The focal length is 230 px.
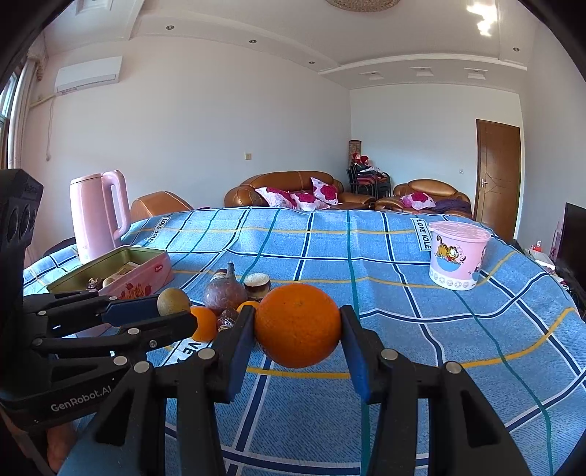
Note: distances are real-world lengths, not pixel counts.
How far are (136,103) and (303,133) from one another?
8.349 feet

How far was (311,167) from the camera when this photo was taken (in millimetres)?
3538

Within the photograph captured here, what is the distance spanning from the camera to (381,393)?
0.201 ft

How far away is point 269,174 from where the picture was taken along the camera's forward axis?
9.270ft

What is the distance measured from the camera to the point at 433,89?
270.4 cm

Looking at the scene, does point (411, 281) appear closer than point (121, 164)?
Yes

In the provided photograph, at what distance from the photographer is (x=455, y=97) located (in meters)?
2.492

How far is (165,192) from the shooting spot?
1.295 m

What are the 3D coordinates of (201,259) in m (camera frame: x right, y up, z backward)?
(-0.174, -0.013, -0.389)

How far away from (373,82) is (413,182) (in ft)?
7.141

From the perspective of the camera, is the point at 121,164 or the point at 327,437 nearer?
the point at 327,437

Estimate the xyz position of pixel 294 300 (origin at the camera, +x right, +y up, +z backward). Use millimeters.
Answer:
(-1, -23, -108)

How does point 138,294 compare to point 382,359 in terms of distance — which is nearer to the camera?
point 382,359

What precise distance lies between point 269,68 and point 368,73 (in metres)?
1.773

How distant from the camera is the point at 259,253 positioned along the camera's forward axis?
15.51 inches

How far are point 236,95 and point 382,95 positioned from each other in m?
2.904

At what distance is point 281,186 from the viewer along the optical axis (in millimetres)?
2826

